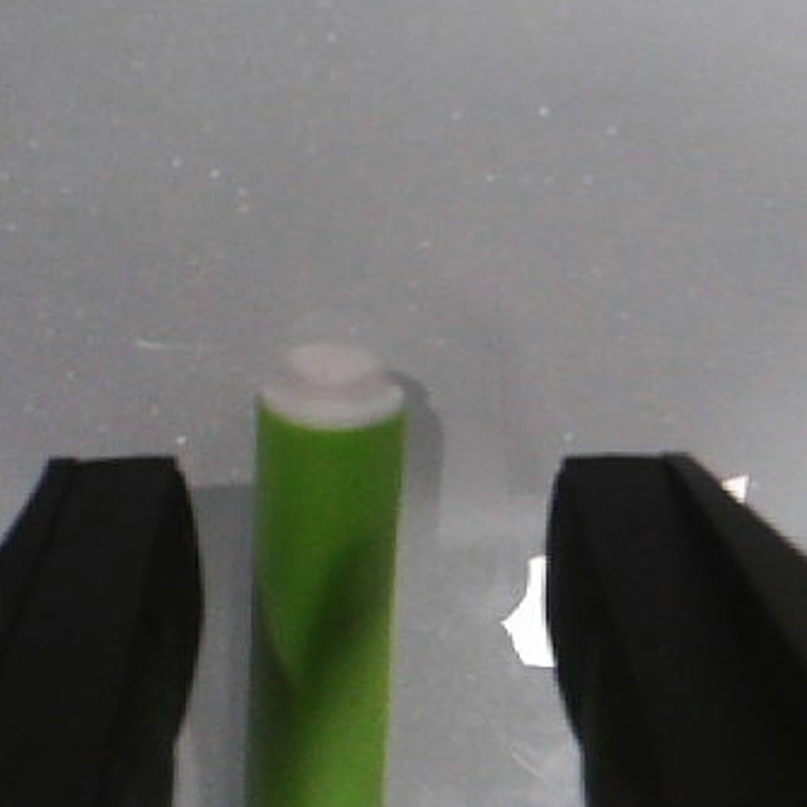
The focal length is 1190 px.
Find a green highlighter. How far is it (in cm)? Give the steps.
Location: (332, 409)
Edge pixels: (254, 589), (392, 593)
Apparent size = sqrt((392 - 254)^2 + (593 - 589)^2) = 138 px
Physical size ≈ 1.4 cm
Distance = focal length * physical size / apparent size = 1190 * 1.4 / 138 = 12.1 cm
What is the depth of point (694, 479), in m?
0.104
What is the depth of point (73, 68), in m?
0.129
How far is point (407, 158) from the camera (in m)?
0.129
